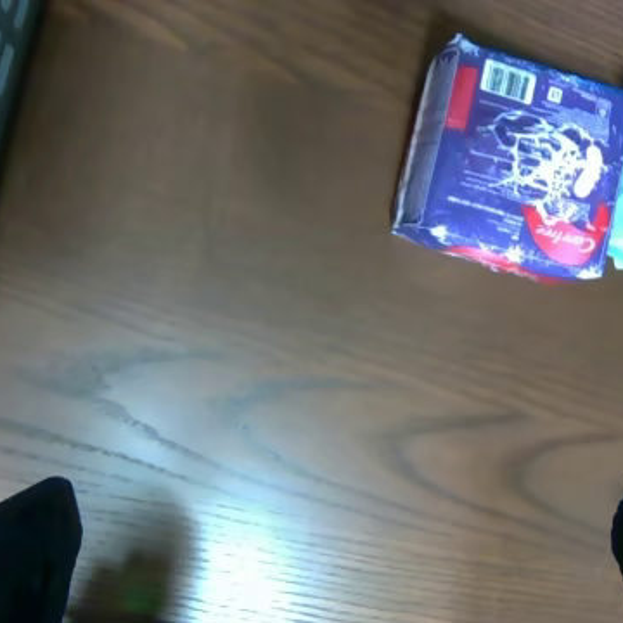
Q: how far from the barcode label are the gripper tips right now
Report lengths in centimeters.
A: 30.3 centimeters
